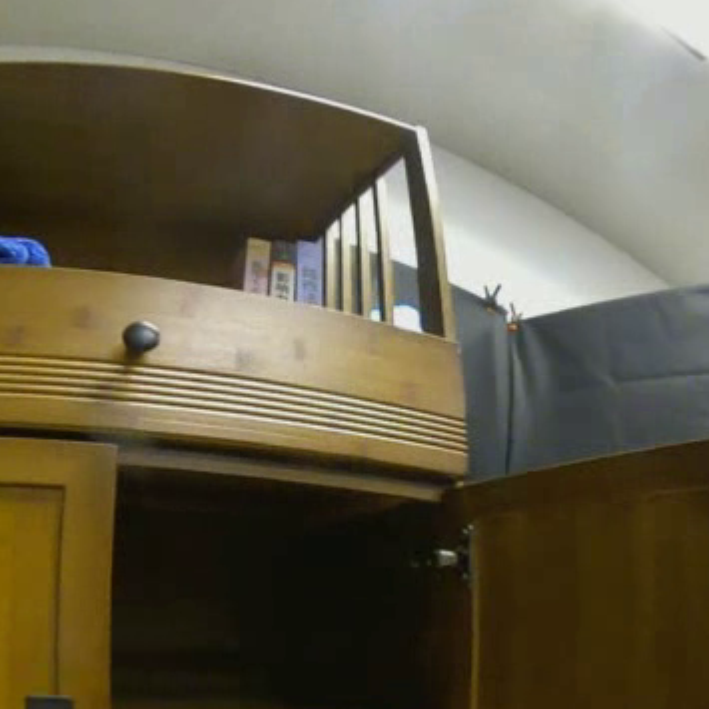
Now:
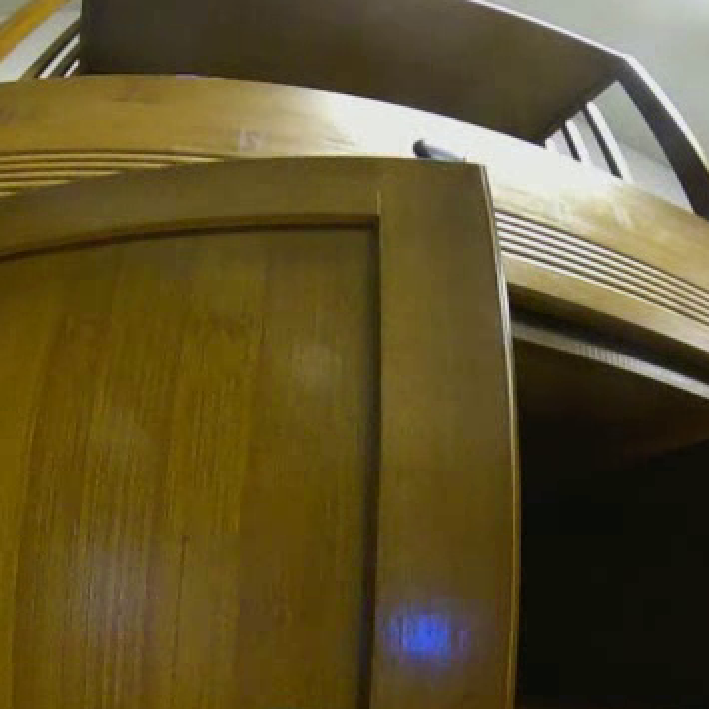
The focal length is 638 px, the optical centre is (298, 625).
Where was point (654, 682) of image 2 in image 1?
[358, 691]
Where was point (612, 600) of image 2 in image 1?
[335, 628]
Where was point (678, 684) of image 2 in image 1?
[372, 693]
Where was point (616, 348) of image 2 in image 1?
[274, 465]
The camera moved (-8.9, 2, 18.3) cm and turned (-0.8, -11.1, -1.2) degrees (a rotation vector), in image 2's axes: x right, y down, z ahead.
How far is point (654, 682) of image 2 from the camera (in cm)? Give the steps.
Same point in image 1: (358, 691)
Lens distortion: too large to triangulate
Depth ≈ 42.9 cm
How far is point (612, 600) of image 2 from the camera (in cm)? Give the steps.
Same point in image 1: (335, 628)
Lens distortion: too large to triangulate
Depth ≈ 48.6 cm
